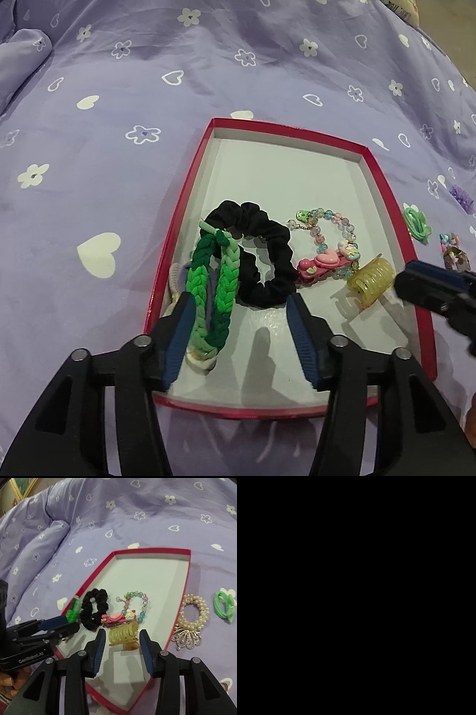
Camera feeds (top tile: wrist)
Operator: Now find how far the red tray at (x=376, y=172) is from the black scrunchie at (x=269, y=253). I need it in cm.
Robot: 18.2 cm.
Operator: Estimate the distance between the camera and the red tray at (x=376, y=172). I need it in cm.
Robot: 23.0 cm.
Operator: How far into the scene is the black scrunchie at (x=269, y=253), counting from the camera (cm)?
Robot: 16.8 cm.
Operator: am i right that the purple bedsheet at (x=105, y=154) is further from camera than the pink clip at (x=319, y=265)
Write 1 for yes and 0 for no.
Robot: 1
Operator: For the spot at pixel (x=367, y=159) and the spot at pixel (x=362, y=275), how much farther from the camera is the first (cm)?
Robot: 10.3 cm.
